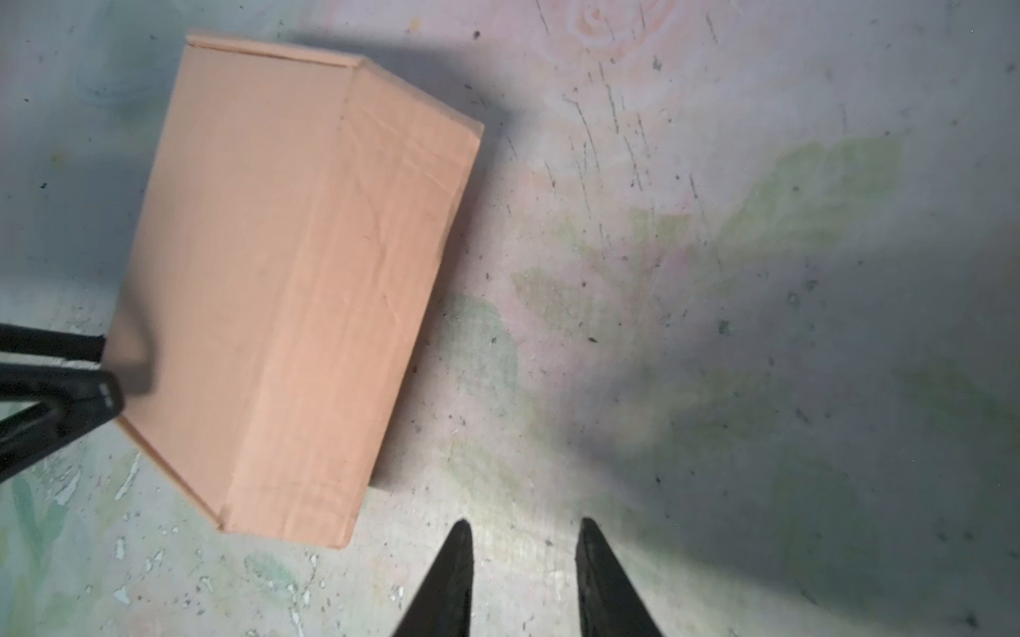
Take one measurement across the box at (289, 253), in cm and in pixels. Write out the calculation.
Physical size: about 14.6 cm
Edges: (217, 525), (343, 54)
Apparent size = sqrt((343 - 217)^2 + (525 - 54)^2) = 488 px
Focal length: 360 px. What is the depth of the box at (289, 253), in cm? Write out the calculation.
Depth = focal length * physical size / apparent size = 360 * 14.6 / 488 = 10.8 cm
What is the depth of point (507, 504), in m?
0.136
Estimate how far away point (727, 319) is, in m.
0.115
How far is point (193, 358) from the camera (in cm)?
13.0
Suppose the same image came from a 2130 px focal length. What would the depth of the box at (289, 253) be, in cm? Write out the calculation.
Depth = focal length * physical size / apparent size = 2130 * 14.6 / 488 = 63.7 cm
